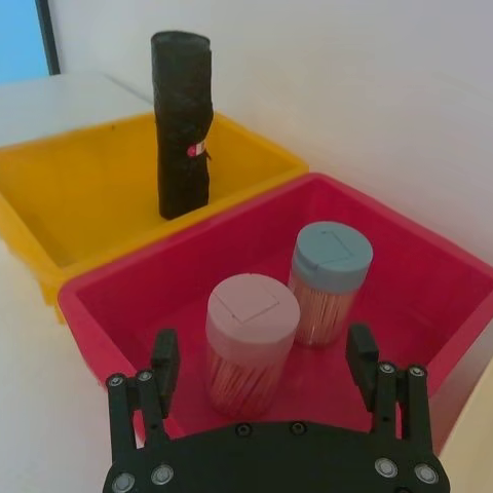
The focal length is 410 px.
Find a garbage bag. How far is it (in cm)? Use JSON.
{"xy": [183, 123], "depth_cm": 31.6}
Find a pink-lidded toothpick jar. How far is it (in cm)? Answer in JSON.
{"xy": [253, 313], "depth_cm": 20.7}
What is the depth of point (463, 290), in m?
0.282
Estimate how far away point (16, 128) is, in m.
0.503
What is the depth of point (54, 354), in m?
0.269
